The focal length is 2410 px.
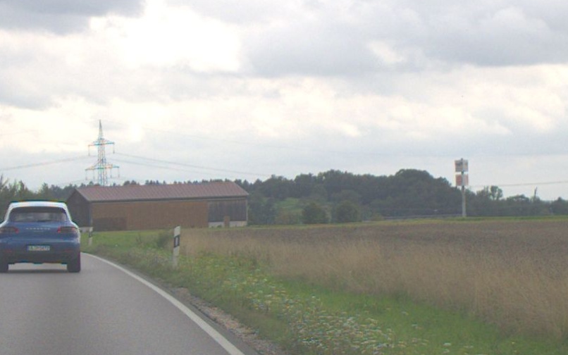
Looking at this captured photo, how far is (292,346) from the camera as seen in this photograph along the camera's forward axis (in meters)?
25.3

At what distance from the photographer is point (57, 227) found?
173 ft

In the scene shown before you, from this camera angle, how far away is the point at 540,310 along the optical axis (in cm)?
2912

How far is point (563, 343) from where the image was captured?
83.4ft

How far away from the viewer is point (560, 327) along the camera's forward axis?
90.6ft

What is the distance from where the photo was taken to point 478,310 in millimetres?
33462

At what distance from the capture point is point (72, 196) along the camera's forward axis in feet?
170
